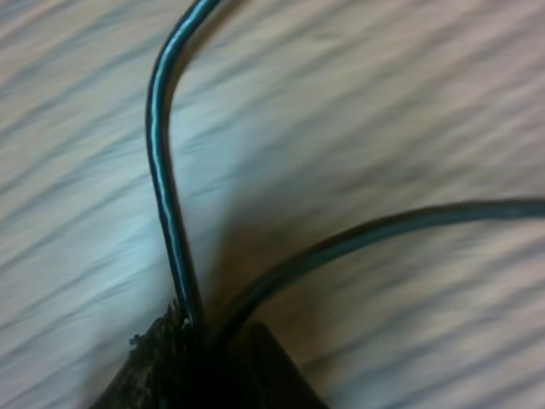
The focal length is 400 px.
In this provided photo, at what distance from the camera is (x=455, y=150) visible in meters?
0.106

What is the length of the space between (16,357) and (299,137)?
0.089 metres

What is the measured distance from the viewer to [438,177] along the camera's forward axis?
0.105 m

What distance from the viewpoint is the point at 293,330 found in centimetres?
9.9

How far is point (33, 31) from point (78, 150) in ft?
0.113

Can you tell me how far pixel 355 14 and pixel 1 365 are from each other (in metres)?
0.126

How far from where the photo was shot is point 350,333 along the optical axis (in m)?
0.101

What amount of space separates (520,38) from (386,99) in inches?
1.50

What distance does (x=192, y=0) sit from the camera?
102mm

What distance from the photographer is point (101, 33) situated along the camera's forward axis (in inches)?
3.89

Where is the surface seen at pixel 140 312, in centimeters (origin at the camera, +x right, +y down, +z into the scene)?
(-3.3, 2.7, 9.6)

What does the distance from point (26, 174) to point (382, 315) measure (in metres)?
0.096

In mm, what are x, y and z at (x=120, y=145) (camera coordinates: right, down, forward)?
(-39, -15, 98)

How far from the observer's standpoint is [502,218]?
0.348ft

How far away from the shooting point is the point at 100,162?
0.097 metres

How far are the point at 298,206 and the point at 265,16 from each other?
5.0 centimetres

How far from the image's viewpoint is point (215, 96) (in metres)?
0.101

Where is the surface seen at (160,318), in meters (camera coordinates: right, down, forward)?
(-0.028, 0.028, 0.096)
